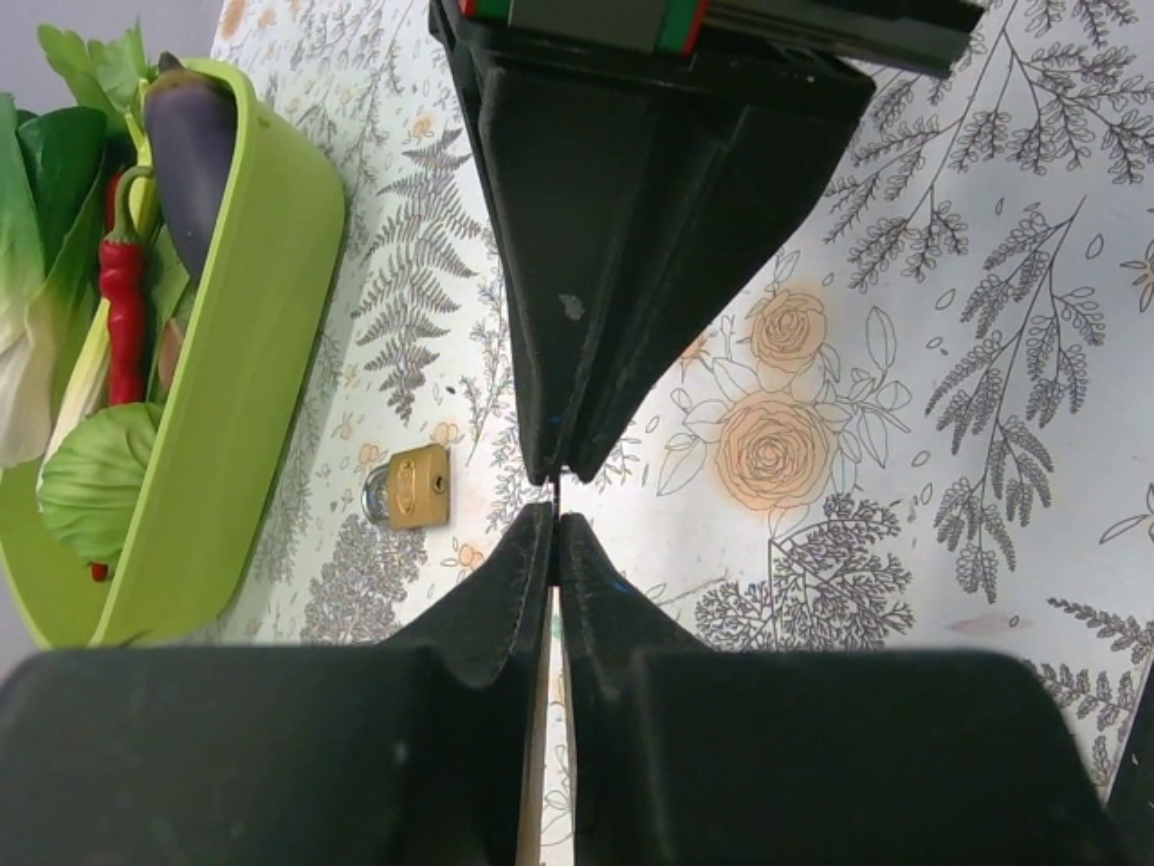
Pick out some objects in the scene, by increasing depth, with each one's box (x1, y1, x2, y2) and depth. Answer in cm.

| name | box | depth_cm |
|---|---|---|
| brass padlock | [362, 444, 451, 529] | 32.7 |
| green plastic bin | [0, 60, 346, 648] | 37.5 |
| purple eggplant | [144, 52, 236, 281] | 37.6 |
| green cabbage | [38, 402, 162, 567] | 37.7 |
| red chili pepper | [92, 166, 151, 583] | 41.7 |
| green bok choy | [0, 94, 106, 469] | 42.9 |

